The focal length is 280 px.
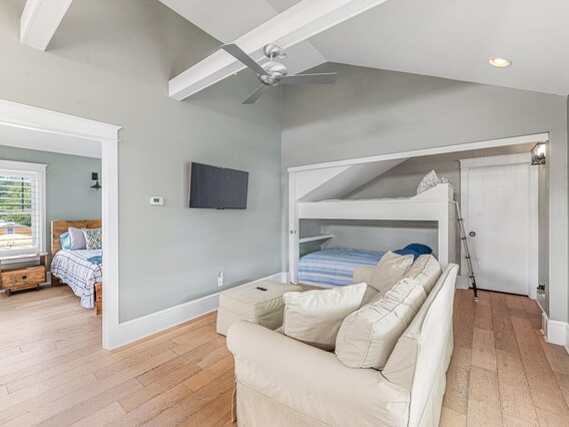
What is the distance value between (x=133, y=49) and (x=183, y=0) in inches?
30.2

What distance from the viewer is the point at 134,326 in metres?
2.74

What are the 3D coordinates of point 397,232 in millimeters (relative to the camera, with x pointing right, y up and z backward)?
(2157, -357, -5440)

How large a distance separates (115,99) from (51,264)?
3.67 metres

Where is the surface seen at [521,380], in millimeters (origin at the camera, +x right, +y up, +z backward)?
(1821, -1286, -2222)

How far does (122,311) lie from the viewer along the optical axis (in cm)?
266

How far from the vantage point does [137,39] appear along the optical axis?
9.01 ft

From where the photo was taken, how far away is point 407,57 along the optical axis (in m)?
2.83

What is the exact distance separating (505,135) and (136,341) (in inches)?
175

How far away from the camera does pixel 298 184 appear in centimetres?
475

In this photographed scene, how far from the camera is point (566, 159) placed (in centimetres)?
277

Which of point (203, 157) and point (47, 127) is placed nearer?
point (47, 127)

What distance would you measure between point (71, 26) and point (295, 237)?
12.4 feet

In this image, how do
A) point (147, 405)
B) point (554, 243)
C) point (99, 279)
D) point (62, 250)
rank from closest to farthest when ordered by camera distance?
point (147, 405) < point (554, 243) < point (99, 279) < point (62, 250)

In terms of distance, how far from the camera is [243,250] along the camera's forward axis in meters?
4.10

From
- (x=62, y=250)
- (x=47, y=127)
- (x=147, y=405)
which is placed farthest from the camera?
(x=62, y=250)

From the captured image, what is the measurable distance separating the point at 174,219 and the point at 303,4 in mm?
2376

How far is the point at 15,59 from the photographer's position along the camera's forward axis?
2028mm

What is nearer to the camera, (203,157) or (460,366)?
(460,366)

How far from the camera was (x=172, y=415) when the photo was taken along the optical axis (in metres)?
1.75

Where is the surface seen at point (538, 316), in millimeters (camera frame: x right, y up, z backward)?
(3061, -1242, -3494)

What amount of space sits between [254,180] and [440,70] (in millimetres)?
2666

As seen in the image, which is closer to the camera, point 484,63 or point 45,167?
point 484,63
